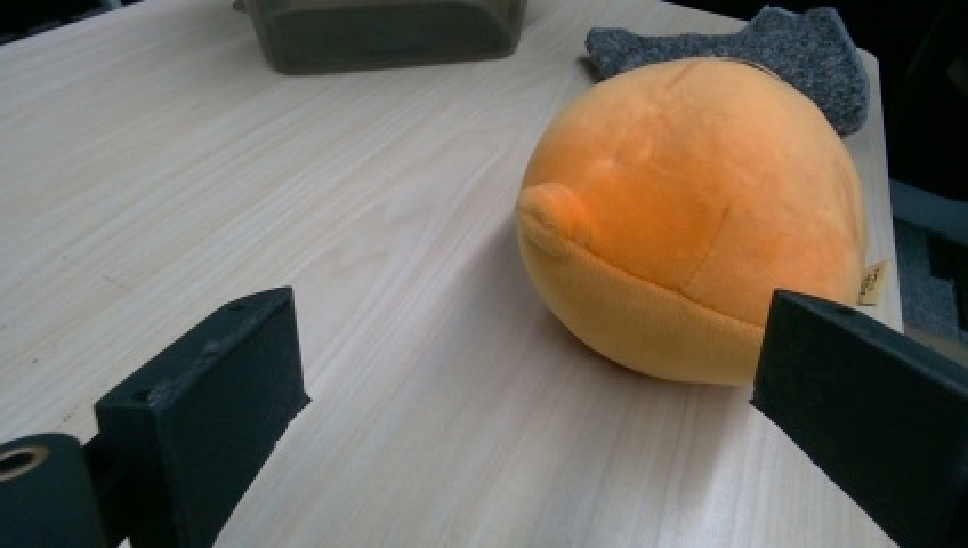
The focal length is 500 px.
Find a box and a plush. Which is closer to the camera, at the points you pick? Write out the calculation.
Box: pixel (389, 28), depth ≈ 35.1 cm
Plush: pixel (697, 215), depth ≈ 14.3 cm
Comparison: 14.3 < 35.1
Closer: plush
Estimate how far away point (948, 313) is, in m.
1.132
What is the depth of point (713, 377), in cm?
16.7
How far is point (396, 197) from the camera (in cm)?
27.5
